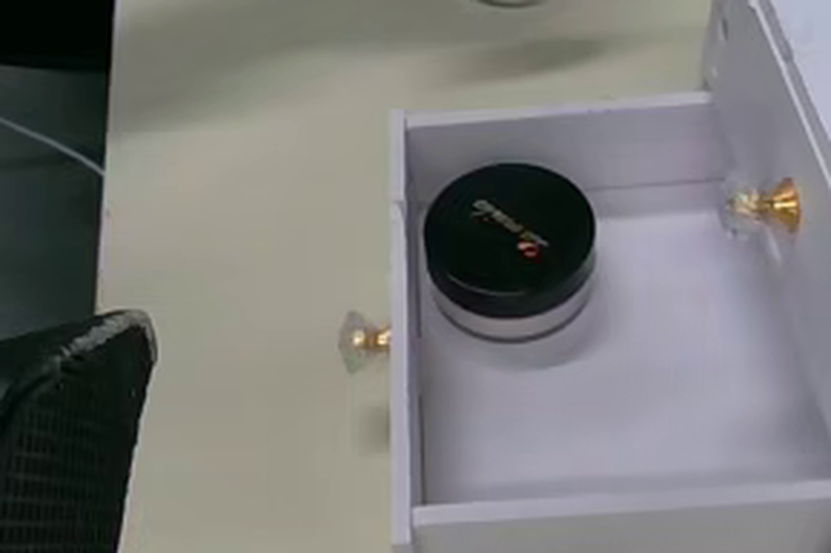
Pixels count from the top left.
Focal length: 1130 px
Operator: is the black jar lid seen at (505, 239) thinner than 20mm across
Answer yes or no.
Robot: no
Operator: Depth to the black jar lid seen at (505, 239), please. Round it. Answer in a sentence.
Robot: The range from the camera to the black jar lid seen at (505, 239) is 13in.
